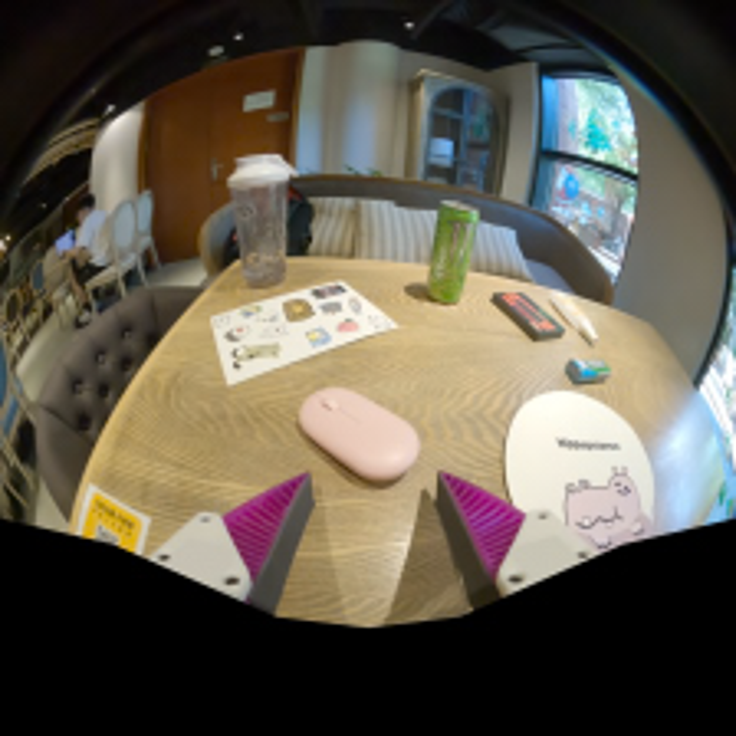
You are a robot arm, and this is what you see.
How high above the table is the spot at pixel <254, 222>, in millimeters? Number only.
110
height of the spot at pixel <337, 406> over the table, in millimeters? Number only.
19
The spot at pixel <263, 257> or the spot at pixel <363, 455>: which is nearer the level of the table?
spot at pixel <363, 455>
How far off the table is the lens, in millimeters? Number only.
200
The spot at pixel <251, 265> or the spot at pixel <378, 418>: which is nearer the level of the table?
spot at pixel <378, 418>
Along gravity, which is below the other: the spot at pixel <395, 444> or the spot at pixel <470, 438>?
spot at pixel <470, 438>
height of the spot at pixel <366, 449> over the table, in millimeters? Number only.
20
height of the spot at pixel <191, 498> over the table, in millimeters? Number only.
0
